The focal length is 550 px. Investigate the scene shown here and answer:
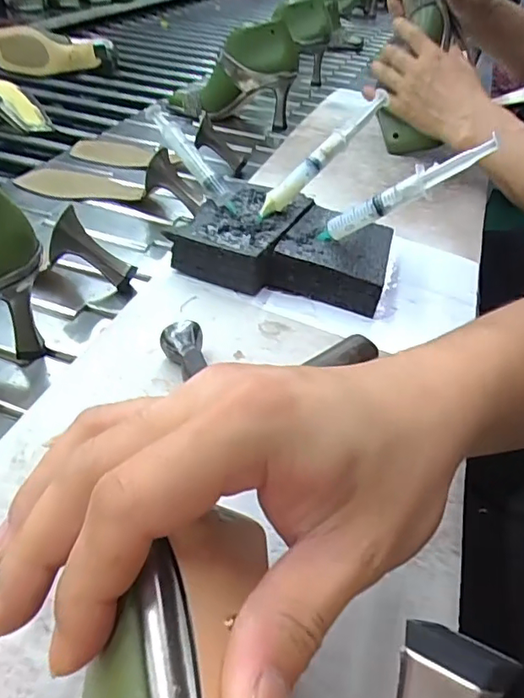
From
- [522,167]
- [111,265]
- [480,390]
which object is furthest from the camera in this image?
[522,167]

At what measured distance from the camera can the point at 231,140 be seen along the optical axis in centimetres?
83.4

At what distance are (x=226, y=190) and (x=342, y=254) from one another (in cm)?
11.8

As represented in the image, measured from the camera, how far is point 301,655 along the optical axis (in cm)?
14.5

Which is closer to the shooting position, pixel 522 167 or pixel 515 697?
pixel 515 697

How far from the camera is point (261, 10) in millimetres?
2196

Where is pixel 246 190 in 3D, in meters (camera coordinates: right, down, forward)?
(-0.014, -0.145, 0.502)

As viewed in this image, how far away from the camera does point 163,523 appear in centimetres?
14.5

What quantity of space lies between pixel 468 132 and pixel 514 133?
5.6 centimetres

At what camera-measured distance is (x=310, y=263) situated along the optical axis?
41.6 centimetres

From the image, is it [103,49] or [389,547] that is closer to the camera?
[389,547]

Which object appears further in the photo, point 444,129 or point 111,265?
point 444,129

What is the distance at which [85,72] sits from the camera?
1037 mm

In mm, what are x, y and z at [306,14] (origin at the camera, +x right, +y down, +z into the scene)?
(82, -614, 1012)

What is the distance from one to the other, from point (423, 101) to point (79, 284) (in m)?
0.44

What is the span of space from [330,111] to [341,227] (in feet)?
1.58

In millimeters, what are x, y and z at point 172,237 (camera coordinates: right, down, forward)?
(-69, -86, 424)

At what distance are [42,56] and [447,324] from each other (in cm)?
96.3

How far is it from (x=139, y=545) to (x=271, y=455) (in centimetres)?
4.2

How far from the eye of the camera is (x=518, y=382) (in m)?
0.21

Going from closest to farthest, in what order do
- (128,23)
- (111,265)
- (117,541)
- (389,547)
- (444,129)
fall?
(117,541)
(389,547)
(111,265)
(444,129)
(128,23)

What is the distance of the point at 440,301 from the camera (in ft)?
1.48

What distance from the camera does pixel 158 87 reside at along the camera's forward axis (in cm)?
106.9
